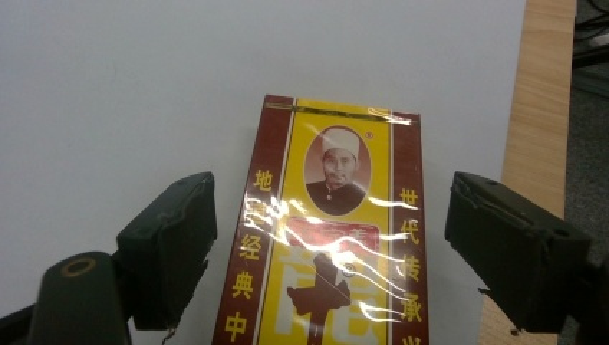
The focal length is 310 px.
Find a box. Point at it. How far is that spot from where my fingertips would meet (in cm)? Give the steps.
Where the fingertips would meet: at (328, 190), depth: about 11.2 cm
Box: at (326, 282), depth: about 8.9 cm
Forward = object depth - fingertip depth = 8.9 - 11.2 = -2.3 cm
Right of the fingertips: about -0.2 cm
Down from the fingertips: about 2.5 cm
Straight-line distance = sqrt(forward^2 + right^2 + down^2) = sqrt((-2.3)^2 + (-0.2)^2 + 2.5^2) = 3.4 cm
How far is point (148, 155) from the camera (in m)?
0.133
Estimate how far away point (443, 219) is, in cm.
12.6
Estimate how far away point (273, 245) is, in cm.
9.3
